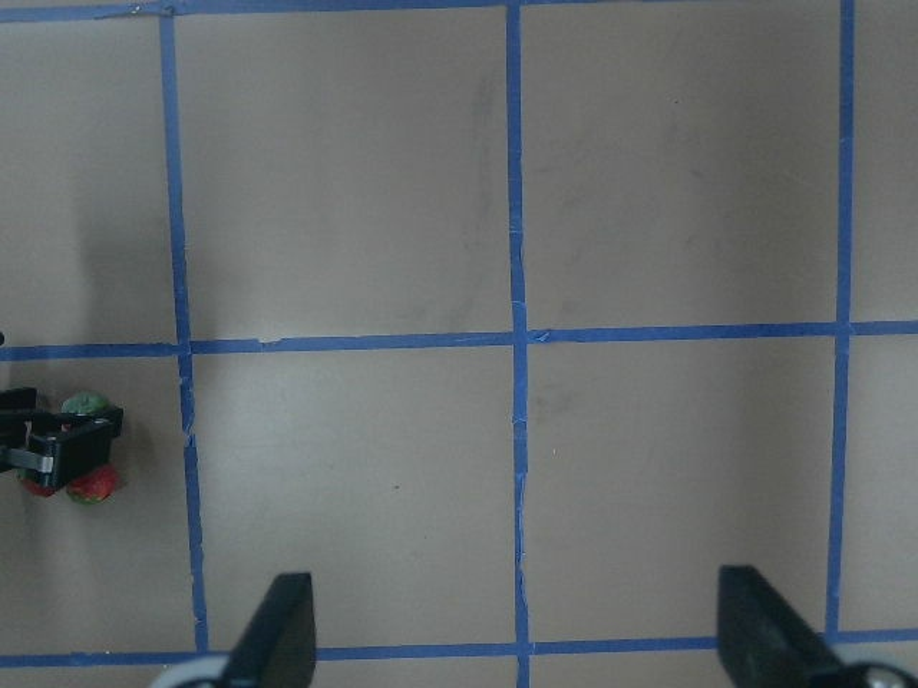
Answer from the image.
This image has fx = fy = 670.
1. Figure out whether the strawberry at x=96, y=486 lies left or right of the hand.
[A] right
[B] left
[B]
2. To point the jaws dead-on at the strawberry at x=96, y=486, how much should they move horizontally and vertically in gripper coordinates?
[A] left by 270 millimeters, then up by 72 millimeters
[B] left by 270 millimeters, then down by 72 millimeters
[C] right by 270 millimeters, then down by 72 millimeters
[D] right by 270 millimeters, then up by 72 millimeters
[B]
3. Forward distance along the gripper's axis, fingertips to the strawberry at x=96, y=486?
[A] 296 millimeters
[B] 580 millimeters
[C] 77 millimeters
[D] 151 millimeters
[A]
